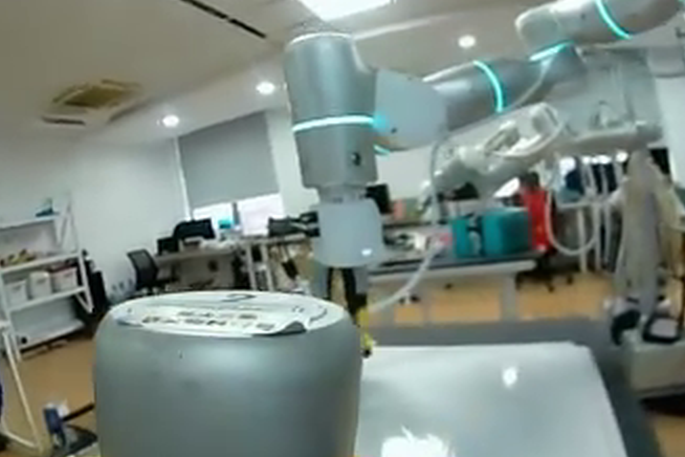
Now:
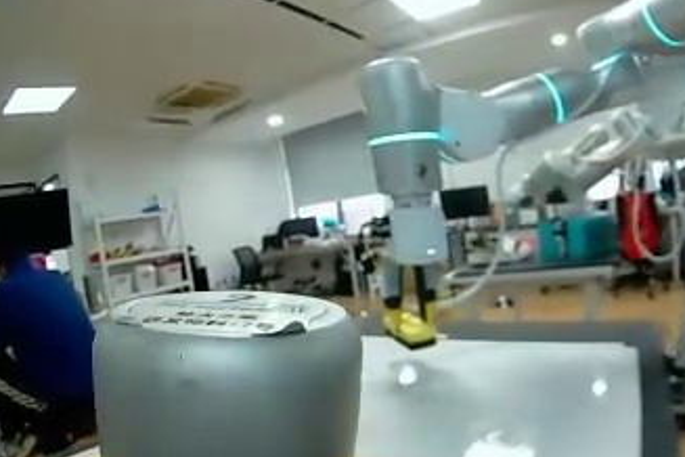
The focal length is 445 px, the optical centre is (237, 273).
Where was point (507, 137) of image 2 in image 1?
[445, 125]
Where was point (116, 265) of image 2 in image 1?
[10, 272]
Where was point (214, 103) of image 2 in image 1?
[110, 103]
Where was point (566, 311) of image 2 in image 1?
[477, 306]
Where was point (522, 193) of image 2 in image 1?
[433, 190]
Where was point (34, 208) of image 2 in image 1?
out of view
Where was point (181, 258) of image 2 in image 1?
[75, 263]
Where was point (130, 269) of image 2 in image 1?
[25, 276]
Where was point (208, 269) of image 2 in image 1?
[103, 273]
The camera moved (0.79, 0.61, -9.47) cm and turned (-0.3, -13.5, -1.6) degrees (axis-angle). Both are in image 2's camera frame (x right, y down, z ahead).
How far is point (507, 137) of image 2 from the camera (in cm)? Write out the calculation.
In image 1: (445, 125)
Lens distortion: too large to triangulate
Depth by eye ≈ 55.1 cm
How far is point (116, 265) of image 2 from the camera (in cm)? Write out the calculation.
In image 1: (10, 272)
Lens distortion: too large to triangulate
Depth by eye ≈ 500.7 cm
